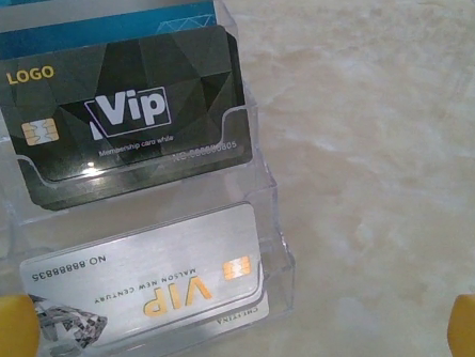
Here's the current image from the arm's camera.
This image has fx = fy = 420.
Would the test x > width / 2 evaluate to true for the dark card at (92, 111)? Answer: no
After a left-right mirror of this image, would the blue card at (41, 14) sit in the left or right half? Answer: right
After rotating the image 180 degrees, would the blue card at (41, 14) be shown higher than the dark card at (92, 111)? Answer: no
